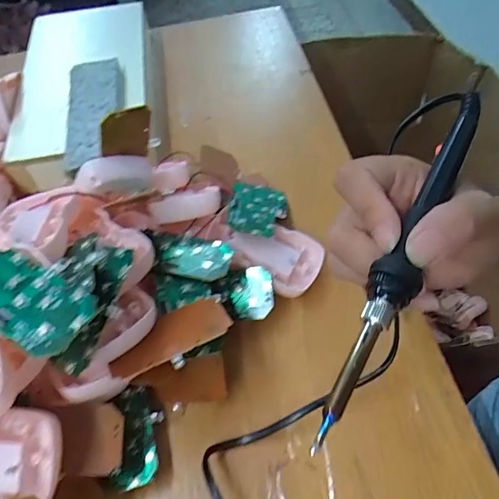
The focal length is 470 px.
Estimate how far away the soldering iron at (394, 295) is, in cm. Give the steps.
Edges: (436, 97), (314, 453)
Real size across the line of sight ≈ 17.5 cm
Size in the image = √((436 − 314)² + (453 − 97)²) = 376 px
Depth = focal length × real size / size in the image = 470 × 17.5 / 376 = 21.9 cm
